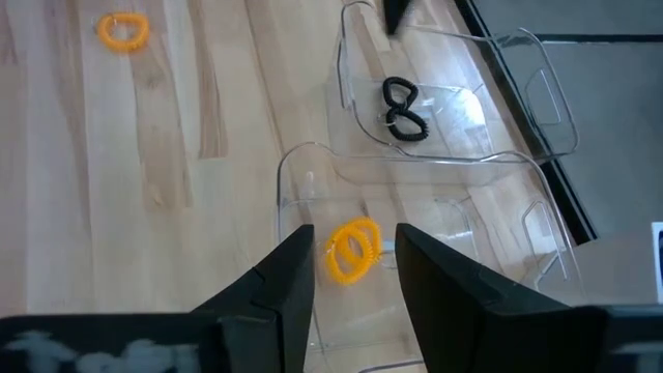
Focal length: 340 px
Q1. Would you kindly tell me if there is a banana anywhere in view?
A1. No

Q2. will need to grip the orange spring keychain at 353,250, how wide is it
Tell me briefly.
A2. The orange spring keychain at 353,250: about 5 centimetres.

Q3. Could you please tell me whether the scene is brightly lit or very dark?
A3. Brightly lit

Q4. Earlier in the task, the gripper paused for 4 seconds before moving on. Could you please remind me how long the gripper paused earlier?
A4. The gripper paused for 4 seconds.

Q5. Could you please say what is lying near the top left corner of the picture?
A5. An orange coiled ring

